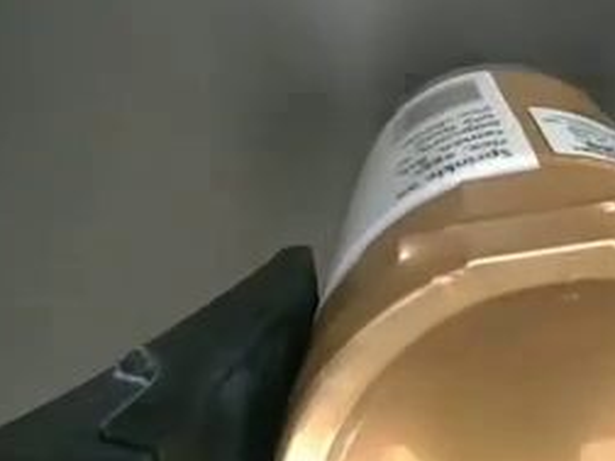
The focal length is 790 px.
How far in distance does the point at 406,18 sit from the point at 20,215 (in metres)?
0.114

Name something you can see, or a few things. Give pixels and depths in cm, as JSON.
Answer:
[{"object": "lid", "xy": [557, 245], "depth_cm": 7.0}, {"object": "tan-lidded jar", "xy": [569, 432], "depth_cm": 7.4}]

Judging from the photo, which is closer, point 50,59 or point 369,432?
point 369,432

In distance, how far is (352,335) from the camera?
2.90 inches

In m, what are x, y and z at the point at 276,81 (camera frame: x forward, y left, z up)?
(0.211, 0.007, 0.039)

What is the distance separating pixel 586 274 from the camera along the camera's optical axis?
6.9cm

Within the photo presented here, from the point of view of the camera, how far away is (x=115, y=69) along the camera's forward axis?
216mm

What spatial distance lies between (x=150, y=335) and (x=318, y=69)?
0.085m

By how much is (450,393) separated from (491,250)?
14 millimetres

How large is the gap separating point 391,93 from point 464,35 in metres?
0.025

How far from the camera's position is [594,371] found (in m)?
0.072

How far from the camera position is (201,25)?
211mm

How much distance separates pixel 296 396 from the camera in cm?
7.9

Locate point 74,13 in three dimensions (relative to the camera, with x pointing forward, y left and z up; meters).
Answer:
(0.215, 0.058, 0.056)

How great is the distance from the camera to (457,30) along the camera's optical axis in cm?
20.2

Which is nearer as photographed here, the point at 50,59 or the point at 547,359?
the point at 547,359

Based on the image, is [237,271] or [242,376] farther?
[237,271]

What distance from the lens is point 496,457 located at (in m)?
0.076
